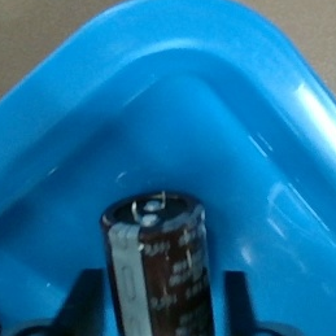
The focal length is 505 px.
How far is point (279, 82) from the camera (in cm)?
12.1
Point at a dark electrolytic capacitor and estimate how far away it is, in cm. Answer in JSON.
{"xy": [160, 283], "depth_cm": 13.9}
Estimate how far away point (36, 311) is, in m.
0.167
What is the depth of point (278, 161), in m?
0.156
